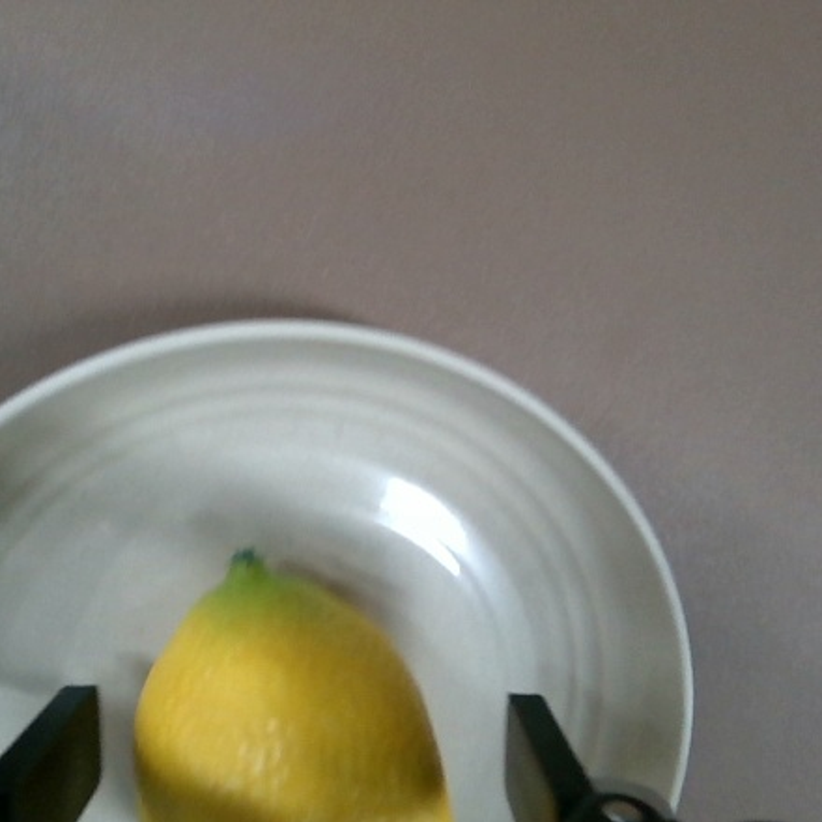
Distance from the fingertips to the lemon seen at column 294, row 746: 46 millimetres.
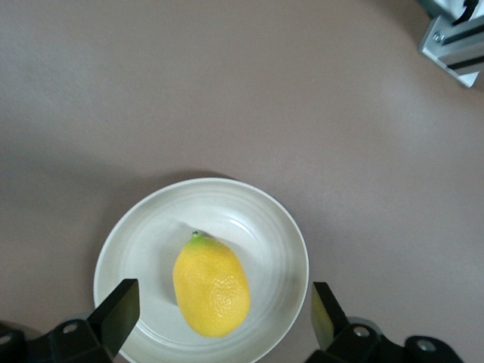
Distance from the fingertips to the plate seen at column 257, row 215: 123 millimetres.
